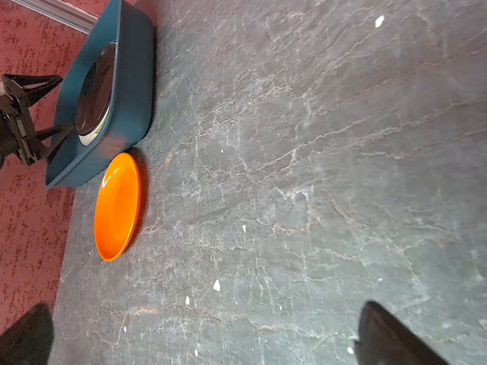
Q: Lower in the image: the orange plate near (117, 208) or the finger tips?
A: the finger tips
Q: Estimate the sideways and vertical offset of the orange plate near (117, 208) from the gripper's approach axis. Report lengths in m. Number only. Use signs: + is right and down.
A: [-0.122, 0.209]
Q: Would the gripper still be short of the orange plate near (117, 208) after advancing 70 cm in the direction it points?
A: no
